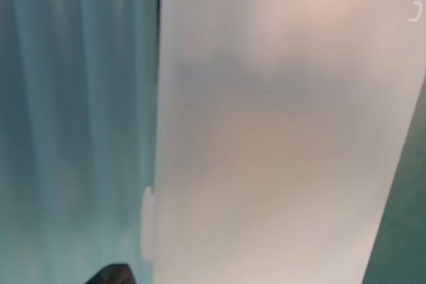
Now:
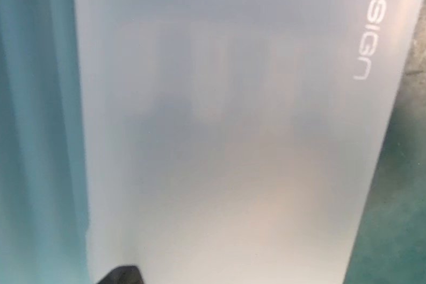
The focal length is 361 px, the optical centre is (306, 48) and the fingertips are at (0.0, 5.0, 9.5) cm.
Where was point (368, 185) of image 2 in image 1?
[405, 136]
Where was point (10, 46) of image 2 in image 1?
[85, 2]
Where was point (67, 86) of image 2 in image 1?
[136, 41]
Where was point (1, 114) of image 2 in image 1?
[69, 71]
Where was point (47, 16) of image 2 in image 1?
out of view
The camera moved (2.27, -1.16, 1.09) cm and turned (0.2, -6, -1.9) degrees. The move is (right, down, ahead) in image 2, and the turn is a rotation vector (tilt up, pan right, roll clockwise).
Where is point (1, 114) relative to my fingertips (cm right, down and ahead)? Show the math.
In image 1: (69, 71)
Lens distortion: small
Corrected for the turn = (69, 71) rotated by (-0.2, 6, 1.9) degrees = (119, 64)
Shift in x = 119 - 1 = 118 px
Pixels from centre = 119 - 306 = -187 px
Depth = (focal length · move right - pixels from centre · move ahead) / shift = (361 · 2.27 - (-187) · 1.09) / 118 = (819.47 - (-203.83)) / 118 = 1023.3 / 118 = 8.7 cm
Right of the camera = (x - centre x) · depth / focal length = (1 - 306) · 8.7 / 361 = -7.4 cm
Down from the camera = (y - centre y) · depth / focal length = (114 - 48) · 8.7 / 361 = 1.6 cm
From the fingertips = (right, down, depth) - fingertips = (-7.4, 1.6, 8.7) - (0.0, 5.0, 9.5) = (-7.4, -3.4, -0.8) cm
Between the fingers? no
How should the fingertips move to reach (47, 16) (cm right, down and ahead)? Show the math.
In image 1: out of view, so can't triangulate
Estimated depth ≈ 8.8 cm
Right of the camera = (x - centre x) · depth / focal length = (47 - 306) · 8.8 / 361 = -6.3 cm
Down from the camera = (y - centre y) · depth / focal length = (16 - 48) · 8.8 / 361 = -0.8 cm
From the fingertips = (right, down, depth) - fingertips = (-6.3, -0.8, 8.8) - (0.0, 5.0, 9.5) = (-6.3, -5.8, -0.7) cm
Between the fingers? no
